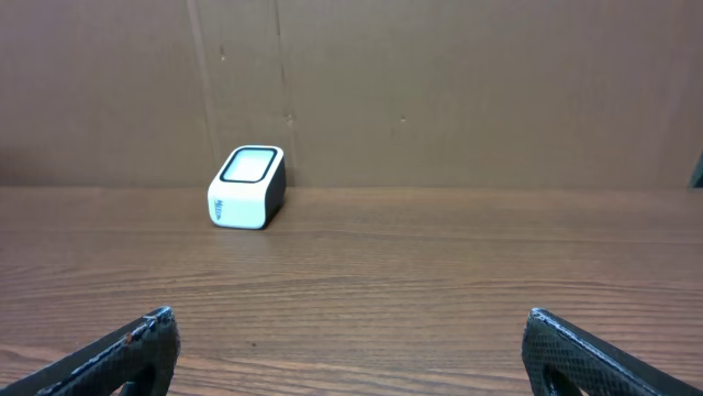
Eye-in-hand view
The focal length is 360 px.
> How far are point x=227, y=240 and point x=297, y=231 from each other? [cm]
About 9.6 cm, straight-line.
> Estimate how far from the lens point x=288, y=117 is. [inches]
I'd estimate 24.1 in.
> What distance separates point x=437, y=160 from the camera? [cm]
Depth: 61.7 cm.
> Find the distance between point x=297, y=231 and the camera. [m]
Somewhere near 0.510 m.
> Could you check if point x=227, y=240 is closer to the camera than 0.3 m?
no
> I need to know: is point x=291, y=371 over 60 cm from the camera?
no
